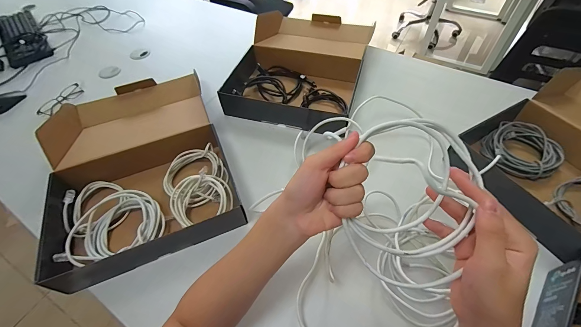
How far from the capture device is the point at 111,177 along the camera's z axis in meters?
0.625

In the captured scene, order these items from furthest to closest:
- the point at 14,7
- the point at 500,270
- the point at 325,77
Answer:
the point at 14,7, the point at 325,77, the point at 500,270

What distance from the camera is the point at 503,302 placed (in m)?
0.225

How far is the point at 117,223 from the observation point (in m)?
0.562

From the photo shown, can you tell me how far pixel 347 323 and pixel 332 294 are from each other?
5.0 cm

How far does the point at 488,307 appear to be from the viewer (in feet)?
0.746

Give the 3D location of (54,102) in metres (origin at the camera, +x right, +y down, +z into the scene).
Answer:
(-0.710, -0.183, 0.818)

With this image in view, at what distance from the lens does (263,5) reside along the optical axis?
1.718m

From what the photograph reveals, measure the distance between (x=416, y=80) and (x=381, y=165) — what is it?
14.36 inches

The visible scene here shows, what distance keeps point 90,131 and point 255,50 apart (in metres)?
0.505

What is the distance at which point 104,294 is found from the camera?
0.491 metres

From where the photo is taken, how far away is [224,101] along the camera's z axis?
72.9 centimetres

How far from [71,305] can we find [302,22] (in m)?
1.506

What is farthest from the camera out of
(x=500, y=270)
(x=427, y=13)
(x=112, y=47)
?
(x=427, y=13)

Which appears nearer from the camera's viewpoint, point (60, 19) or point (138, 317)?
point (138, 317)

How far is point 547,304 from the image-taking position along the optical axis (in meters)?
0.422

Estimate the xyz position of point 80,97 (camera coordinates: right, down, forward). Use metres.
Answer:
(-0.655, -0.206, 0.849)

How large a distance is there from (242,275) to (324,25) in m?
0.924

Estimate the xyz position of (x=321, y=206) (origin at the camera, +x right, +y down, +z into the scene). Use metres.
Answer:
(0.035, 0.047, 0.300)

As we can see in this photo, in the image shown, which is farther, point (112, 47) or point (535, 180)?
point (112, 47)

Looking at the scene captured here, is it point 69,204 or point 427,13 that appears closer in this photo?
point 69,204

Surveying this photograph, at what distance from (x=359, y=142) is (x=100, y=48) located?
1.175 metres

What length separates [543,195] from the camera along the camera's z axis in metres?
0.552
